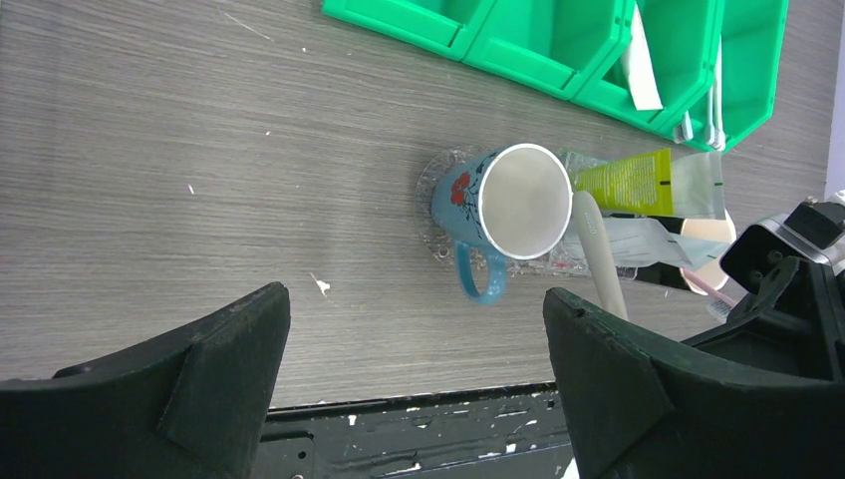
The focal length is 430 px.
How far must the arm move sideways so the gripper is aligned with the blue mug?
Answer: right 7.3 cm
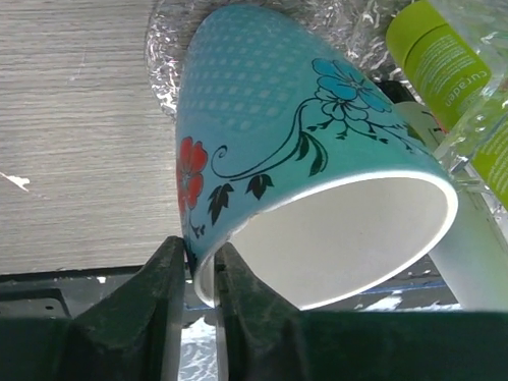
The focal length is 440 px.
How far must the arm move sideways so the gripper is aligned with the blue mug?
Answer: right 2.9 cm
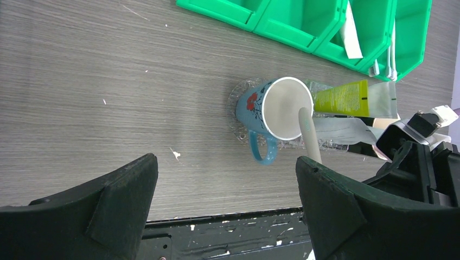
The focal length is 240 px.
How far must the arm move sideways so the gripper is aligned with the green bin at (302, 20)?
Answer: right 13.5 cm
